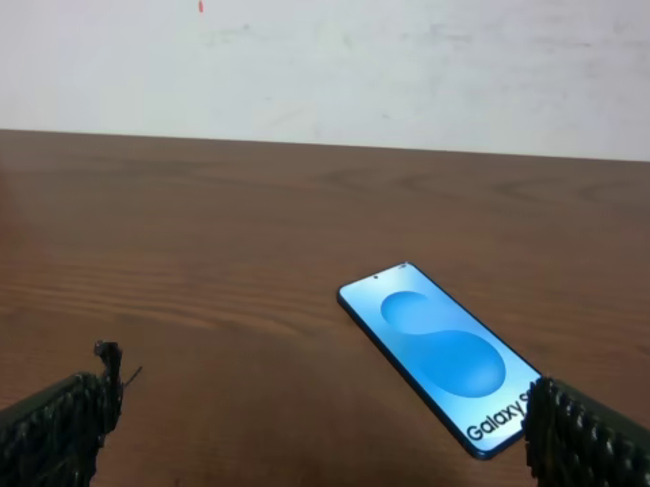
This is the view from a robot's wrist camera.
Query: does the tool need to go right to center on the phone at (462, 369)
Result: yes
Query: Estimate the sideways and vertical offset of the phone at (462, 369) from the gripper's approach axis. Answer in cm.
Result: Go 9.1 centimetres right and 12.3 centimetres down.
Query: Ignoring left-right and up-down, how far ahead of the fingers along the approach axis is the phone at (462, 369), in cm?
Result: Estimated 14.5 centimetres.
